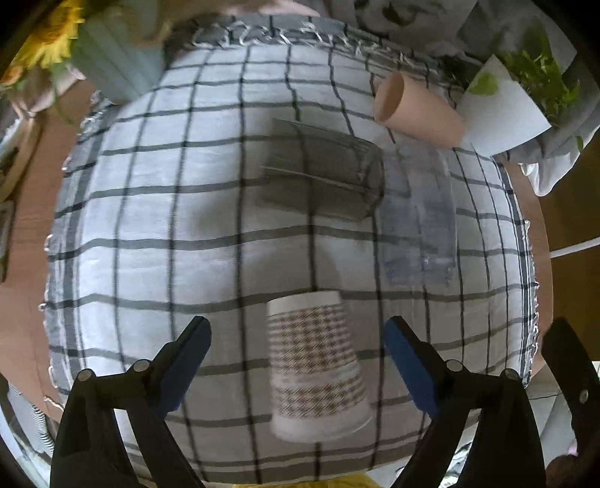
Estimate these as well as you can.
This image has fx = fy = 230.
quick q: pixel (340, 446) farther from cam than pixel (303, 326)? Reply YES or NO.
YES
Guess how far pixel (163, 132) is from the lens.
7.6 inches
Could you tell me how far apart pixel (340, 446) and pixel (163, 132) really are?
14.5 inches
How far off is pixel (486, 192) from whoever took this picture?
9.8 inches
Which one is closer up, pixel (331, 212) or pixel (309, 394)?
pixel (309, 394)
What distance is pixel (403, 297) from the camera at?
7.8 inches
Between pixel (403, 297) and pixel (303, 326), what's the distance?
4.6 inches
